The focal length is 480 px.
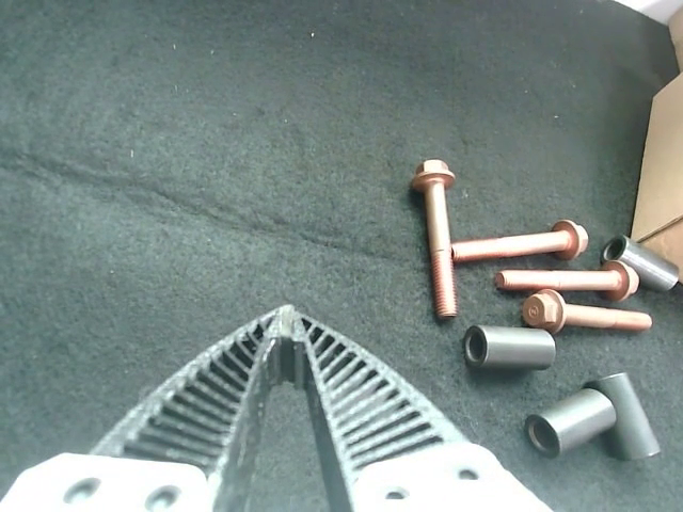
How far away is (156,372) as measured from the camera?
17.1 cm

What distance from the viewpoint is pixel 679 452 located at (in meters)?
0.215

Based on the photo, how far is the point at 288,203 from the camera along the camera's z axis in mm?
213

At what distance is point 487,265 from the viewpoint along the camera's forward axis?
0.237 metres

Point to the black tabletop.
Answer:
(159,159)

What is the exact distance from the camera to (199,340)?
0.179m

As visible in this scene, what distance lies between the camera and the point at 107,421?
16.1cm

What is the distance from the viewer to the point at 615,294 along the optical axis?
0.248 meters
